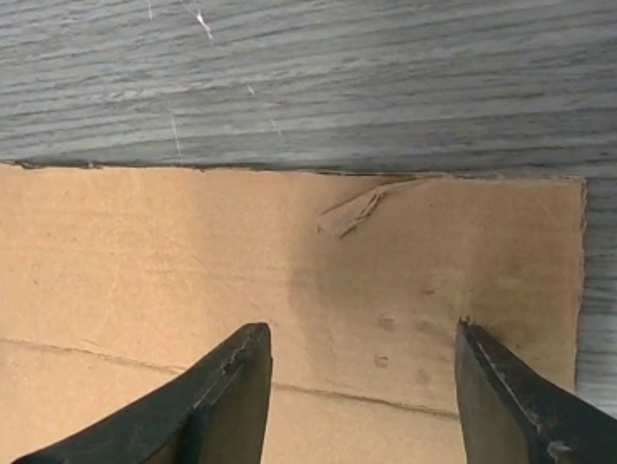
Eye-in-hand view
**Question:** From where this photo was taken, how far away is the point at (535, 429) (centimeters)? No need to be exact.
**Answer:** 8 cm.

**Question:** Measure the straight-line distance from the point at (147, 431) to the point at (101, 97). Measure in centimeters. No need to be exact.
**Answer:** 11 cm.

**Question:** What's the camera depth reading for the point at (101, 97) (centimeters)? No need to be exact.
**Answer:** 18 cm.

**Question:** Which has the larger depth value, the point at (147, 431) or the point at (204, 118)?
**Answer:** The point at (204, 118).

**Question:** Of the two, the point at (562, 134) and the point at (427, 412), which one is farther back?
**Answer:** The point at (427, 412).

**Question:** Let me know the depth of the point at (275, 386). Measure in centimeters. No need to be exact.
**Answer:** 18 cm.

